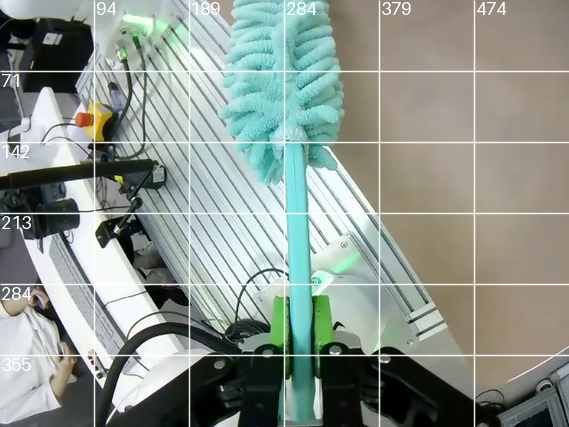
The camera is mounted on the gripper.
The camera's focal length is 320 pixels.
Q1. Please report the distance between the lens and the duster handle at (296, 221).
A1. 13.6 cm.

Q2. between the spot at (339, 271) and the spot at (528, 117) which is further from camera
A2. The spot at (339, 271).

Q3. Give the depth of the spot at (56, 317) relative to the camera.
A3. 101.9 cm.

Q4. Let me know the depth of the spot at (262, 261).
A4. 60.9 cm.

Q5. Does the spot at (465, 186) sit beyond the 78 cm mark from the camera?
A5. No.

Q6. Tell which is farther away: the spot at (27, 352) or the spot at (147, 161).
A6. The spot at (27, 352).

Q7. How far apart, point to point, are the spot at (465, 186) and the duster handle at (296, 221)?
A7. 26.8 cm.

